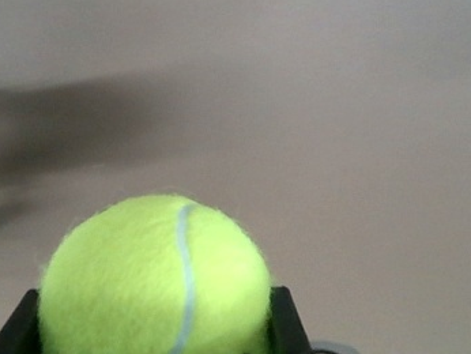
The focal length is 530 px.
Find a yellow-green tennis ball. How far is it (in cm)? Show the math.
Position in the image: (157, 285)
Edge pixels: (40, 317), (267, 317)
Size in the image = 267 - 40 = 227 px
Actual size: about 5.9 cm
Distance from the camera = focal length * actual size / size in the image = 530 * 5.9 / 227 = 13.8 cm
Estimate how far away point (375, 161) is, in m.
0.43
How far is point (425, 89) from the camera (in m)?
0.40
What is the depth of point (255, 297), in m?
0.14
